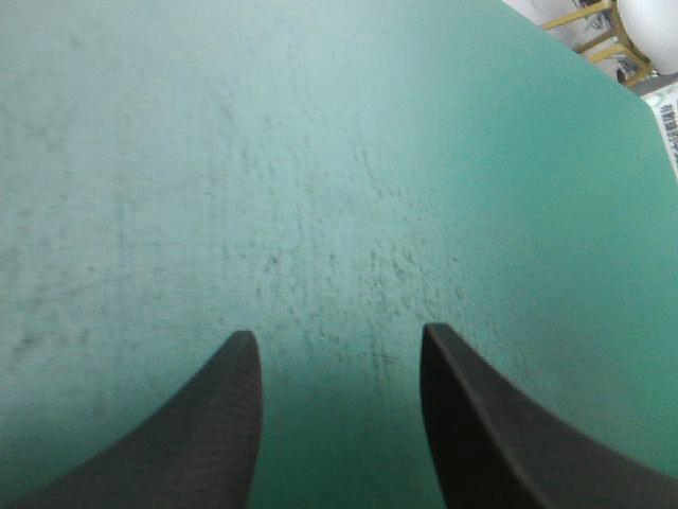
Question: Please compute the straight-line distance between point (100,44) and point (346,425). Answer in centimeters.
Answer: ~21.9 cm

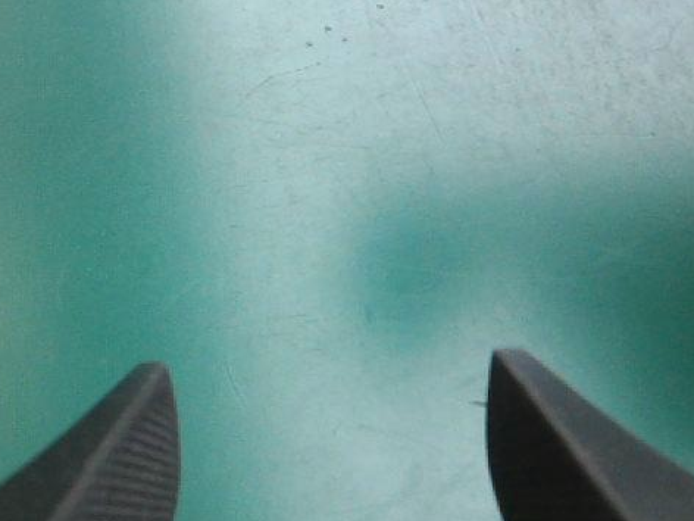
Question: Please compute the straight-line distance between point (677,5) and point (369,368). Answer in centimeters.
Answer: ~24.2 cm

